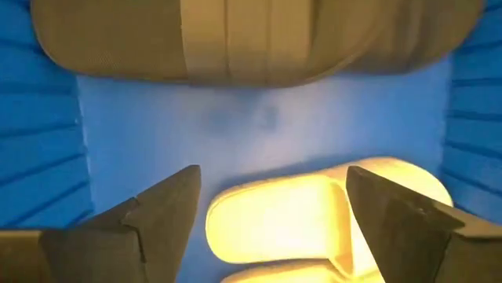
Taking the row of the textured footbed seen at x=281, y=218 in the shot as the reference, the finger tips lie above it.
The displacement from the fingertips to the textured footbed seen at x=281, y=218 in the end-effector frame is 2.1 centimetres to the right, 11.1 centimetres down and 11.9 centimetres forward.
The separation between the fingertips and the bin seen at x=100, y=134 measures 23.2 centimetres.
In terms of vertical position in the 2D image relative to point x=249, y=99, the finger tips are further down.
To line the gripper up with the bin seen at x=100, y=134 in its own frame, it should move 16.9 centimetres to the left and 3.3 centimetres down.
